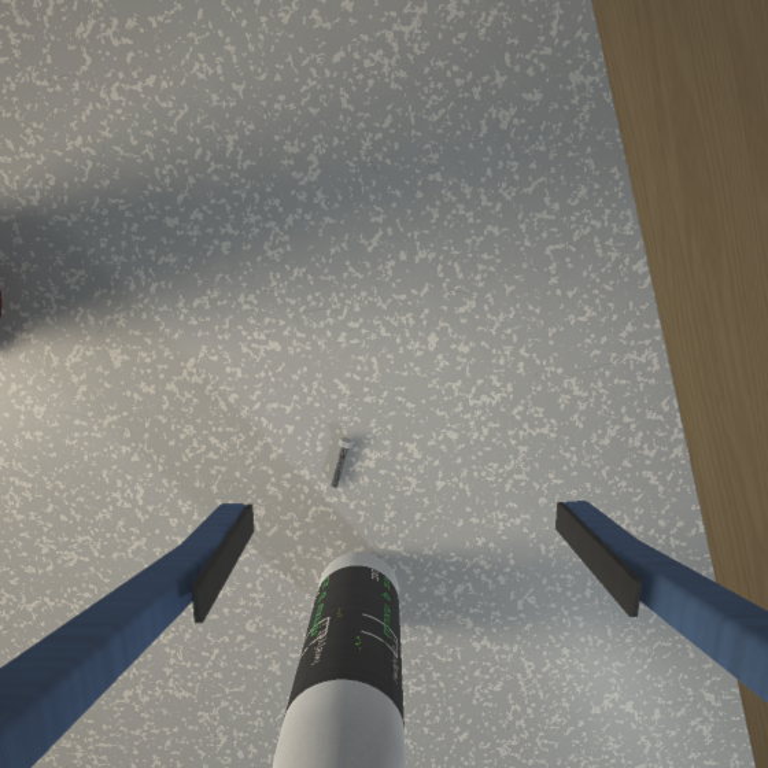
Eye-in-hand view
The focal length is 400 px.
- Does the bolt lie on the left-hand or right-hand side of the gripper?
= left
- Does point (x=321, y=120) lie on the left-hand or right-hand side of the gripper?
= left
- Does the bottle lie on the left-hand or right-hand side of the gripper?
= left
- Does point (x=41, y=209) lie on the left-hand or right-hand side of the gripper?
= left
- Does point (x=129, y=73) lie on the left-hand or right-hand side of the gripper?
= left
